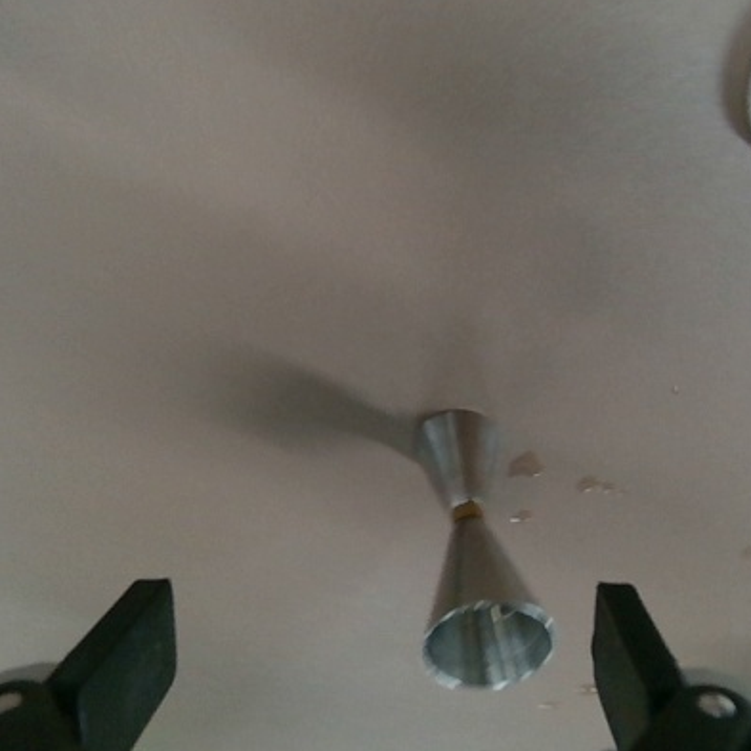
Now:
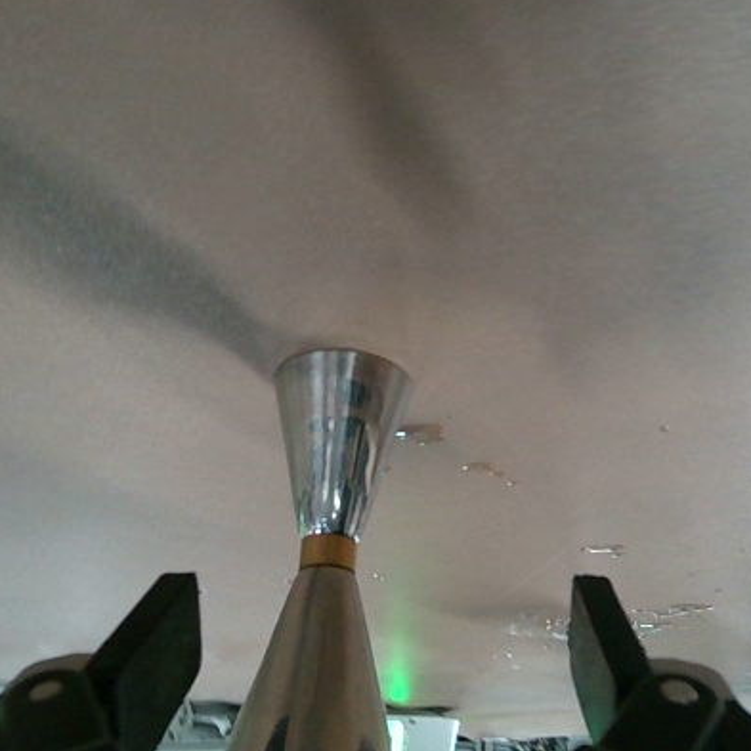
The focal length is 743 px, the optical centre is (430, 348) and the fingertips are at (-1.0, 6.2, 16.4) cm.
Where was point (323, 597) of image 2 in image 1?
[470, 534]
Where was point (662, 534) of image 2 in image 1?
out of view
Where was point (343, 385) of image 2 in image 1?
[448, 431]
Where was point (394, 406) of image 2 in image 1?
[486, 436]
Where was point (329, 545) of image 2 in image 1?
[465, 508]
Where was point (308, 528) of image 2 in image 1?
[453, 508]
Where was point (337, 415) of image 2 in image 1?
[449, 446]
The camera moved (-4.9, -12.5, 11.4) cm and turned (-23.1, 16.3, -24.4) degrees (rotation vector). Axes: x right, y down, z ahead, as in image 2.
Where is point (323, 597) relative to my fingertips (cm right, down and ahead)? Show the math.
Match in image 1: (470, 534)
Lens distortion: small
Without the rotation = (470, 534) rotated by (23.1, -16.3, 24.4) degrees = (242, 191)
Shift in y = 191 − 597 = -406 px
Pixels from centre = 191 − 348 = -157 px
Depth = (focal length × move down − pixels from centre × move ahead) ÷ shift = (743 × (-12.5) − (-157) × 11.4) ÷ (-406) = (-9287.5 − (-1789.8)) ÷ (-406) = -7497.7 ÷ (-406) = 18.5 cm
Right of the camera = (x − centre x) × depth ÷ focal length = (323 − 430) × 18.5 ÷ 743 = -2.7 cm
Down from the camera = (y − centre y) × depth ÷ focal length = (597 − 348) × 18.5 ÷ 743 = 6.2 cm
Offset = (right, down, depth) − fingertips = (-2.7, 6.2, 18.5) − (-1.0, 6.2, 16.4) = (-1.7, 0.0, 2.1) cm
Between the fingers? no
